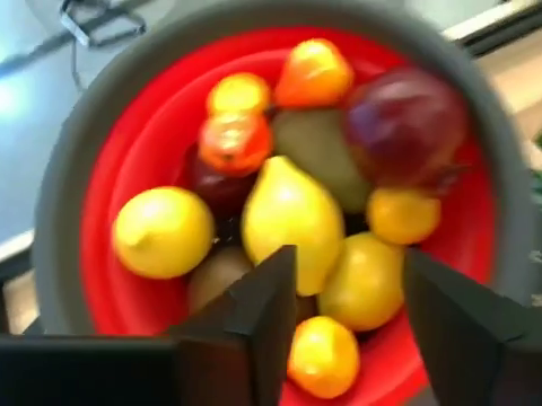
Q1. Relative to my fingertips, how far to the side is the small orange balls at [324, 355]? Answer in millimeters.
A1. 7 millimetres to the left

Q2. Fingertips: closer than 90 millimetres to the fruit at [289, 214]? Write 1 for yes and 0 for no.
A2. 1

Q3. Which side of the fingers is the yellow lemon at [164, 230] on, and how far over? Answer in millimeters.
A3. 76 millimetres to the left

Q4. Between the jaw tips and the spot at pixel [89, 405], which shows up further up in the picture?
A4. the jaw tips

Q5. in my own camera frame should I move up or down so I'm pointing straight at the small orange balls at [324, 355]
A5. down

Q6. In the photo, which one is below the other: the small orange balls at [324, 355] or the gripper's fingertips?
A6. the small orange balls at [324, 355]

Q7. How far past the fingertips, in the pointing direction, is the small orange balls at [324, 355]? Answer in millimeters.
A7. about 22 millimetres

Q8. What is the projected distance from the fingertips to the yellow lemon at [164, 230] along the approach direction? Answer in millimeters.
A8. about 47 millimetres

